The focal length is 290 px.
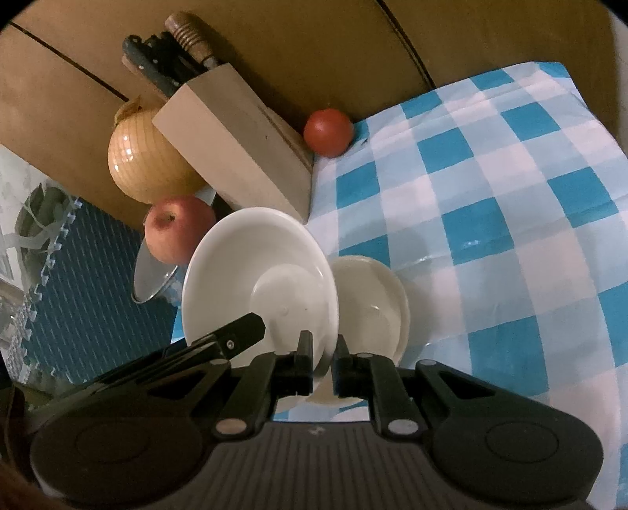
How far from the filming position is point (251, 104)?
0.313 meters

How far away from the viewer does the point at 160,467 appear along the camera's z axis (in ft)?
0.128

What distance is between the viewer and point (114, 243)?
2.229 ft

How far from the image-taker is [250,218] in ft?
0.496

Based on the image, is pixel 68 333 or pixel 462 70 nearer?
pixel 462 70

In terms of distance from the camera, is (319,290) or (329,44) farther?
(329,44)

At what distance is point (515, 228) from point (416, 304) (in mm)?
106

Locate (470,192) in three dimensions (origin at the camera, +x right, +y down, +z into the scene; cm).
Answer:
(14.0, -7.5, 23.7)

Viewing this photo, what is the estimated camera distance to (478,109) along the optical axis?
266 millimetres

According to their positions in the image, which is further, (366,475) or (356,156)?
(356,156)

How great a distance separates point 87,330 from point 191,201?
0.564m

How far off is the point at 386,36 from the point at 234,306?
1.175 feet

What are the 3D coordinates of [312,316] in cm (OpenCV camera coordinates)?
(-0.3, 2.4, 16.9)

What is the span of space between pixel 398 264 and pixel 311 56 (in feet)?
0.949

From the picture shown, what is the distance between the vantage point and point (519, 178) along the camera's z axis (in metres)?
0.209

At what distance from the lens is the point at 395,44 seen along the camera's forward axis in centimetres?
27.8

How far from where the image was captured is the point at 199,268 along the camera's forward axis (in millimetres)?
170

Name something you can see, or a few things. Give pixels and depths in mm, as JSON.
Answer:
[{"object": "checked tablecloth", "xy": [491, 204], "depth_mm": 219}, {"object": "white plate", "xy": [259, 283], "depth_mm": 188}]
